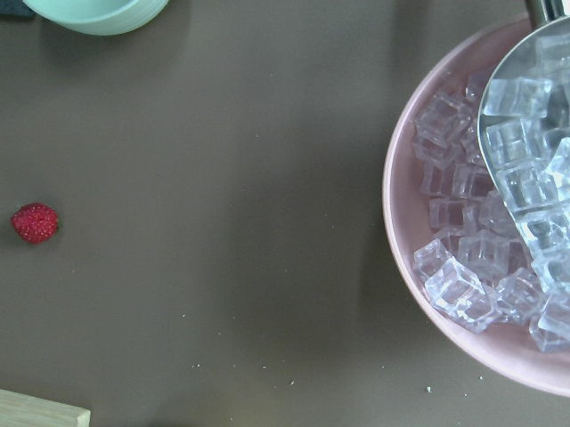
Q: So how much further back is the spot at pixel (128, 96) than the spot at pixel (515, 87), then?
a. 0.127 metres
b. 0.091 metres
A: a. 0.127 metres
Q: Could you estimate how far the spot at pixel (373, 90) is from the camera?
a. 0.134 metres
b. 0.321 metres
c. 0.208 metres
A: b. 0.321 metres
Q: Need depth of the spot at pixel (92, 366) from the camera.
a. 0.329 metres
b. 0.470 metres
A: a. 0.329 metres
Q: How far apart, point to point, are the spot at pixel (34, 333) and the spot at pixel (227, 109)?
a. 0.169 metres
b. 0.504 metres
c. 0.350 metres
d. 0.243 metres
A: d. 0.243 metres
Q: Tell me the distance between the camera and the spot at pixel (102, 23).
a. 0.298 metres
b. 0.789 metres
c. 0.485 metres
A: a. 0.298 metres
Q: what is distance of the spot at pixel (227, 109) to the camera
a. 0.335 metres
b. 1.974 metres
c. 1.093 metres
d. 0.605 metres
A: a. 0.335 metres
